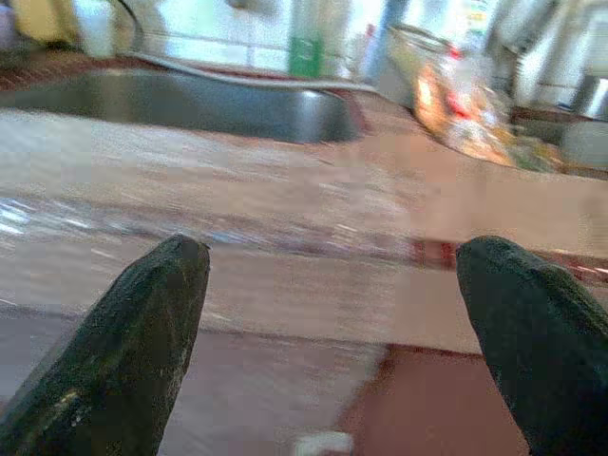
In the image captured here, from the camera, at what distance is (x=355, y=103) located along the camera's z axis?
53.6cm

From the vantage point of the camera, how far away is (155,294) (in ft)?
0.226

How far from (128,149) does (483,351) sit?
0.878 ft

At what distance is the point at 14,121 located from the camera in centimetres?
30.3

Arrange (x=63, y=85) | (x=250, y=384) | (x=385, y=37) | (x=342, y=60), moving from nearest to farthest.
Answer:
(x=250, y=384), (x=63, y=85), (x=385, y=37), (x=342, y=60)

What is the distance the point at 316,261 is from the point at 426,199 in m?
0.106

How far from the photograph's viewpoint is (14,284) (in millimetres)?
223

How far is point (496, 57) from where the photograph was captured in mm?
625

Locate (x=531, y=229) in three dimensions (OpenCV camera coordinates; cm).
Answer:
(14.9, 0.4, 24.9)

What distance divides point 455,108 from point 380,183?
0.206 meters

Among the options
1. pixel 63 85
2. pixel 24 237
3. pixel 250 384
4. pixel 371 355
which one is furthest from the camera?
pixel 63 85

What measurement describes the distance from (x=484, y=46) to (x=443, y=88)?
0.226 metres

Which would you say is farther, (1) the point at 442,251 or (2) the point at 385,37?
(2) the point at 385,37

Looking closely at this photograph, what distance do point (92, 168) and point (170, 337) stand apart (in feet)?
0.692

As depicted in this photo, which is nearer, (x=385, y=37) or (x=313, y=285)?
(x=313, y=285)

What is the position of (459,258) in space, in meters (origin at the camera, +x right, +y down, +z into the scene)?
(0.041, 0.009, 0.101)

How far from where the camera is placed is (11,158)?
0.247m

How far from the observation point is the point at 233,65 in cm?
69.6

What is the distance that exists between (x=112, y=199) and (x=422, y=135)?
1.096 feet

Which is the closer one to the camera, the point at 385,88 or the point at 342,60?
the point at 385,88

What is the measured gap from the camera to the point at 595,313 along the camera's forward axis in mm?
64

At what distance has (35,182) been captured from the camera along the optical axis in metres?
0.223

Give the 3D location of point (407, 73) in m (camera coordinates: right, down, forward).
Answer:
(0.145, -0.210, 0.537)
